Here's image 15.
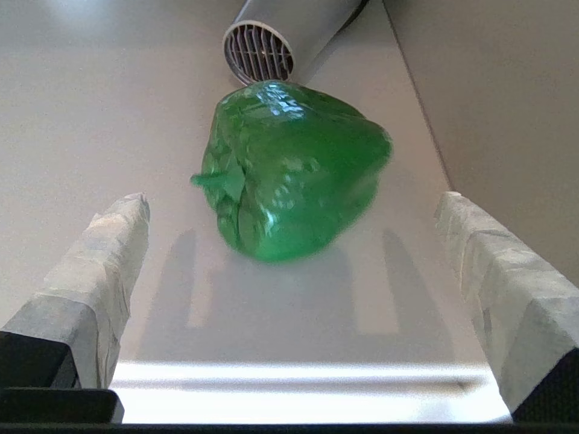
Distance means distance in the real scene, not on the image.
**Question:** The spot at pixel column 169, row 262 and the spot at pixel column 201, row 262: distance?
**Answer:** around 16 mm

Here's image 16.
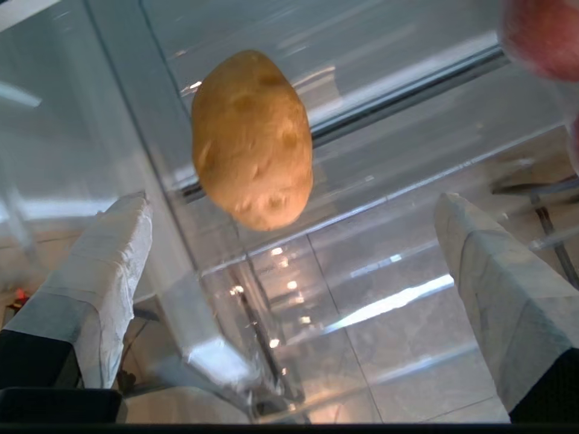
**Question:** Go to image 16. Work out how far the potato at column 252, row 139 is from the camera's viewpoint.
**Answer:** around 182 mm

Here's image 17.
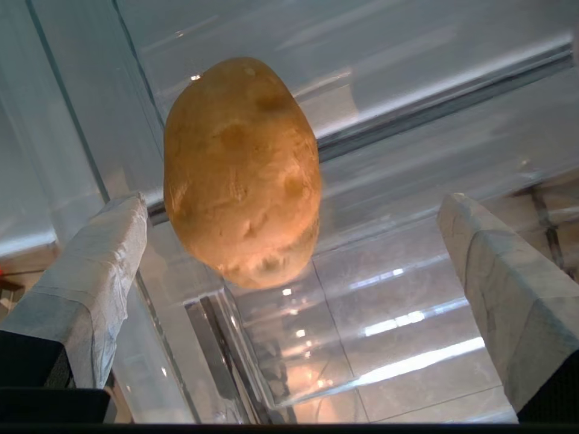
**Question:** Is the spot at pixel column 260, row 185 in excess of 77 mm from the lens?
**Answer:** yes

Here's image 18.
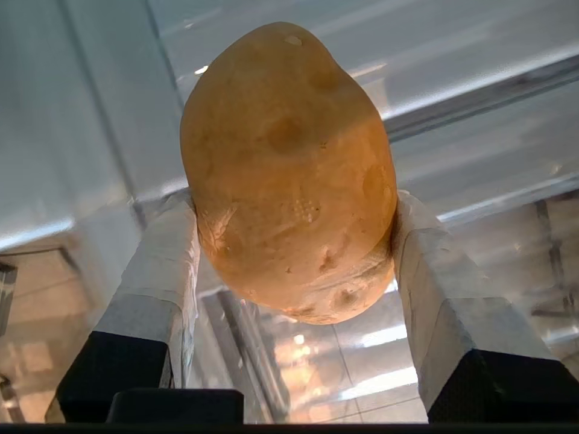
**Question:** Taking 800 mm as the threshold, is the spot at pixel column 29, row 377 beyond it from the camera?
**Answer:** yes

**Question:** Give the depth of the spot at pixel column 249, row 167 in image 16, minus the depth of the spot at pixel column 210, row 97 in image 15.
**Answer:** -79 mm

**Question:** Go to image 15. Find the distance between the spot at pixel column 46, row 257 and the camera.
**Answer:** around 190 mm

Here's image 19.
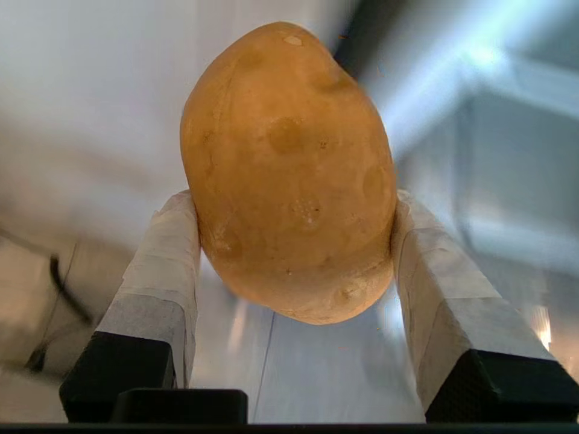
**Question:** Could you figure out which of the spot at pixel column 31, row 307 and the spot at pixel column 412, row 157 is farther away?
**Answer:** the spot at pixel column 31, row 307

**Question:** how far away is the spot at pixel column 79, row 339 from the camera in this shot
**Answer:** around 1019 mm

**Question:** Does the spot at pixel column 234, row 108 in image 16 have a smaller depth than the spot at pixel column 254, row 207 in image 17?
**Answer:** no

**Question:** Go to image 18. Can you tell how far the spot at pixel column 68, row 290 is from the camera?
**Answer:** around 1074 mm

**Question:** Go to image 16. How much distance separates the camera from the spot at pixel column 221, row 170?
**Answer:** around 187 mm

